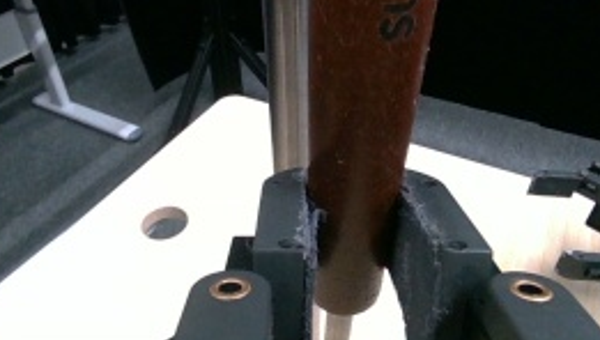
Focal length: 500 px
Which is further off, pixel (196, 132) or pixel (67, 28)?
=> pixel (67, 28)
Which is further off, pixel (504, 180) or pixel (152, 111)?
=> pixel (152, 111)
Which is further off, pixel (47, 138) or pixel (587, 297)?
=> pixel (47, 138)
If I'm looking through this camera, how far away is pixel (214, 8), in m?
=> 1.57 metres
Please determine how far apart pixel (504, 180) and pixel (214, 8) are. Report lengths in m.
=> 1.23 metres
